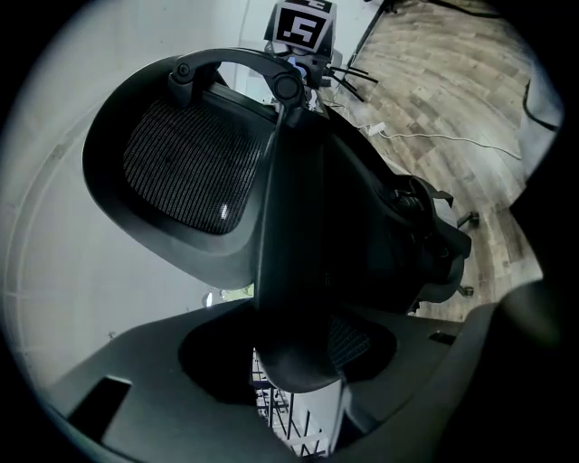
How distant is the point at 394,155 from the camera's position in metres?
0.93

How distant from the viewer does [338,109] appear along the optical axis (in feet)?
6.17

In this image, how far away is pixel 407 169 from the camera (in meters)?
0.82

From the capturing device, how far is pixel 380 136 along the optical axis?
1.07m

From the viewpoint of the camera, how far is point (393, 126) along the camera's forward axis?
0.90 m
